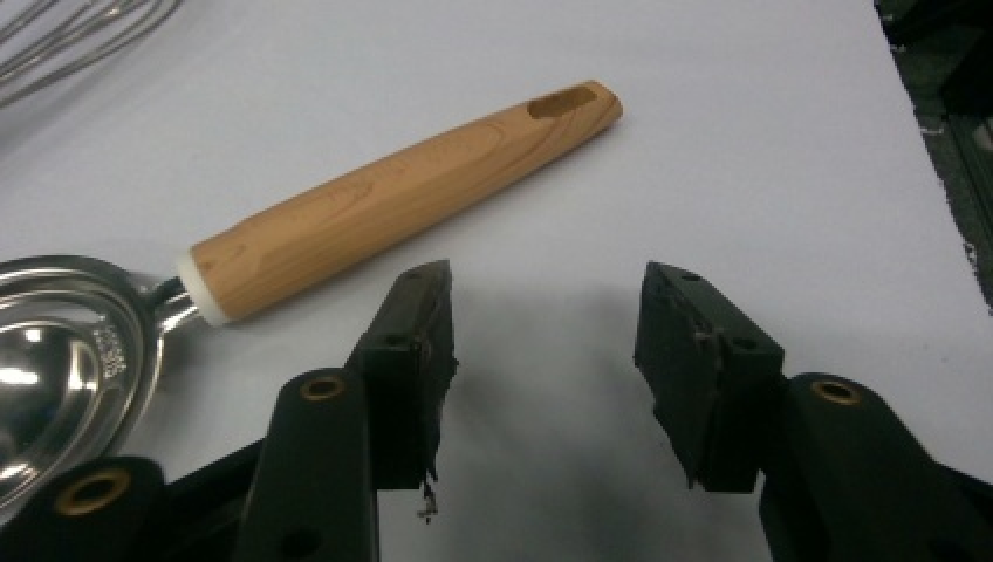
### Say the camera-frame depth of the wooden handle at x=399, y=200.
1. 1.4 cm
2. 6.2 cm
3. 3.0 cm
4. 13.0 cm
4.

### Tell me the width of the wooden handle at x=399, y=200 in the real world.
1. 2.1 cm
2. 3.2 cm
1.

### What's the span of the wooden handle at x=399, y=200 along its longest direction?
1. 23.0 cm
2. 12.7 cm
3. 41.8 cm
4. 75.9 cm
2.

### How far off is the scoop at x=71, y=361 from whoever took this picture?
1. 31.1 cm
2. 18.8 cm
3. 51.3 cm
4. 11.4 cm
4.

